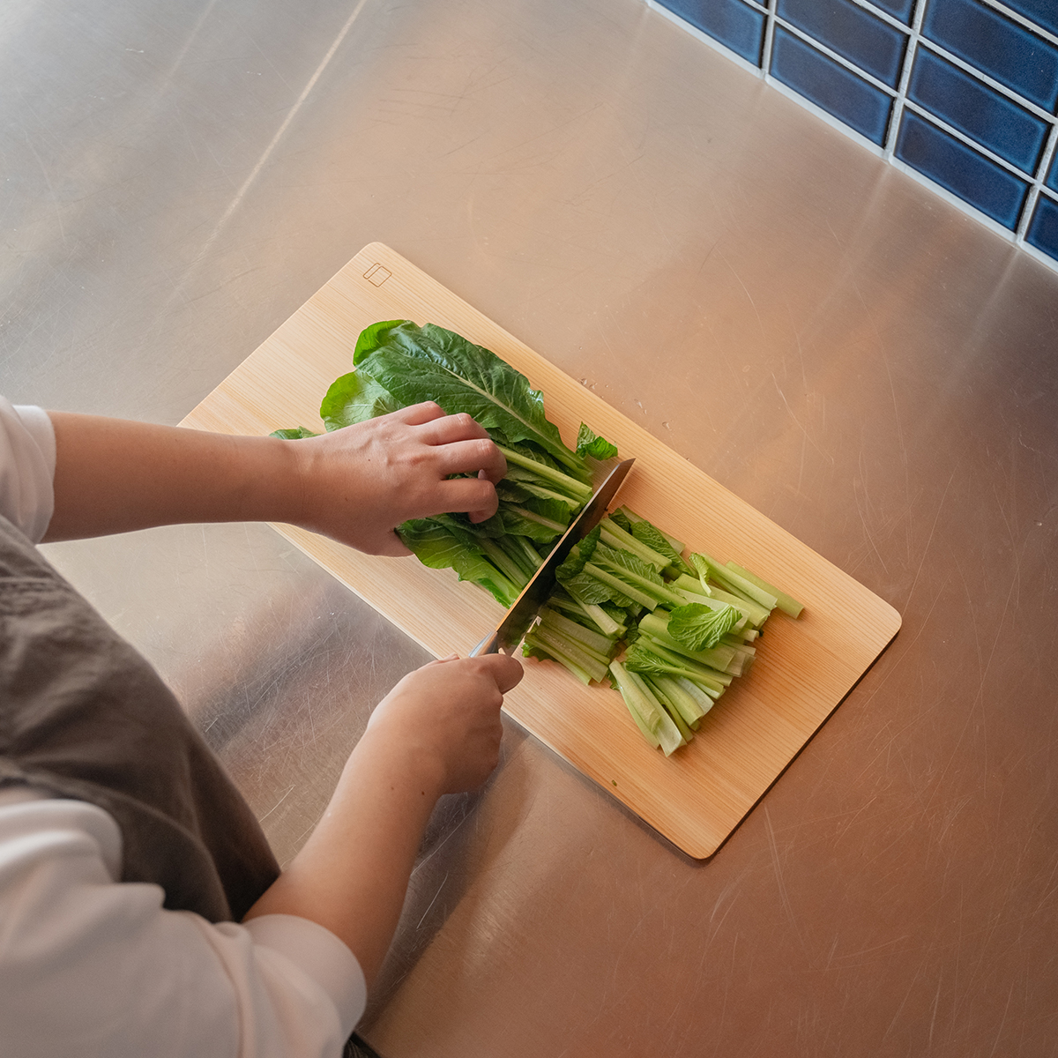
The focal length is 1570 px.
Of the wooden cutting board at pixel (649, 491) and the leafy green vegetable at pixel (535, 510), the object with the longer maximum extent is the wooden cutting board.
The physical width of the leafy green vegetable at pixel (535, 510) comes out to one hundred thirty-four millimetres.
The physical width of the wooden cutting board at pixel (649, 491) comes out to two hundred seventeen millimetres.
